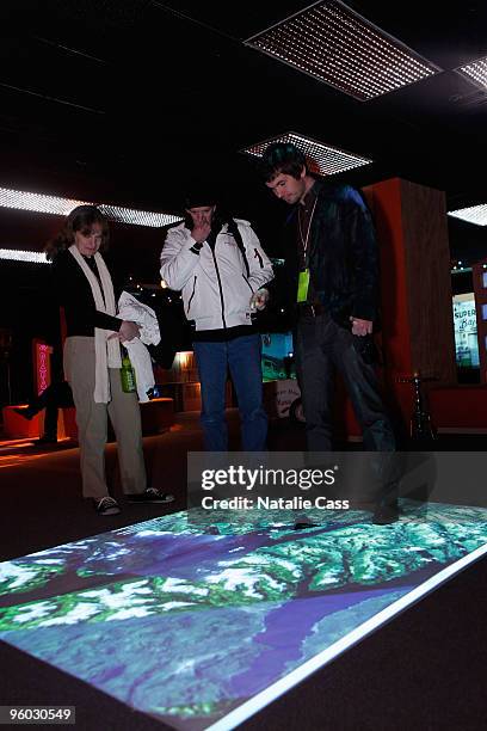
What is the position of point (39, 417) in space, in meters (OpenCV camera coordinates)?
(-3.01, 0.77, 8.99)

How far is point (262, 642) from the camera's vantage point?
133cm

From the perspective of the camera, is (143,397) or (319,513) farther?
(143,397)

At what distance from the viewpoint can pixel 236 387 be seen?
8.83 feet

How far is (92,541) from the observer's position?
7.54 ft

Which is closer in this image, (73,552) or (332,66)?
(73,552)

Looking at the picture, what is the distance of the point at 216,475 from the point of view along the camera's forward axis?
2.72m

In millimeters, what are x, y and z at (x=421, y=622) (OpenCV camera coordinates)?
(406, 585, 1384)

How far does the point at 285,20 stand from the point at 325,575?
2.99 meters

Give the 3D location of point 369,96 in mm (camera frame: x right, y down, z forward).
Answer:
(919, -1965, 4441)

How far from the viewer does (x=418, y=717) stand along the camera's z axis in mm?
1028

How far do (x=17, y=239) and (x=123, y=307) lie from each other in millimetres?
5459

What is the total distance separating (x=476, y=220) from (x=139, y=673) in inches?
343

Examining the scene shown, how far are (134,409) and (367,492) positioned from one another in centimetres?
116

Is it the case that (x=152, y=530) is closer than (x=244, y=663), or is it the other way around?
(x=244, y=663)

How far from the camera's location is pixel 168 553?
2057 mm

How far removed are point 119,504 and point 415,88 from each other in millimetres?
3548

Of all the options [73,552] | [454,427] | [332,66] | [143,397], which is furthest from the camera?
[454,427]

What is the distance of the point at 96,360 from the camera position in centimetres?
282

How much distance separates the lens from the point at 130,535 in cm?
234

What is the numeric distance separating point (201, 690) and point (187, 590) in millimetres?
546

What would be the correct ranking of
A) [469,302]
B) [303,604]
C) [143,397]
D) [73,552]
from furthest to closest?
[469,302]
[143,397]
[73,552]
[303,604]

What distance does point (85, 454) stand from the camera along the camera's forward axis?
2.86 m
